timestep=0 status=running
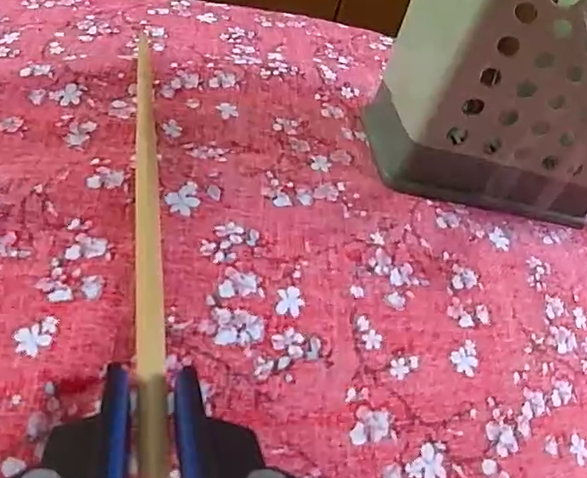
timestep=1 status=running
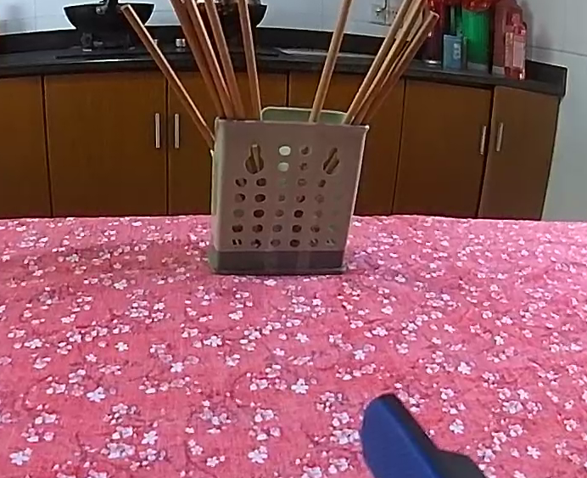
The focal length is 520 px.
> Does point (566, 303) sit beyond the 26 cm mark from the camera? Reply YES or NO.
YES
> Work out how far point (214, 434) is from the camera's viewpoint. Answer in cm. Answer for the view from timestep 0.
about 9.2 cm
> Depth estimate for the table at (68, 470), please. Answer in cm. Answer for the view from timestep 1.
about 23.3 cm
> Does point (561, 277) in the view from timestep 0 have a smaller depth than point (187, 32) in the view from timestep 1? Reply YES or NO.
YES
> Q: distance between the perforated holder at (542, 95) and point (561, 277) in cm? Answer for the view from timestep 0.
about 7.6 cm
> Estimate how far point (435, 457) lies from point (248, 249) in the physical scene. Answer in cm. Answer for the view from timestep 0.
about 8.5 cm
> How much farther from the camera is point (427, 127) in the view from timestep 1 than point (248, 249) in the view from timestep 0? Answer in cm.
161.7 cm
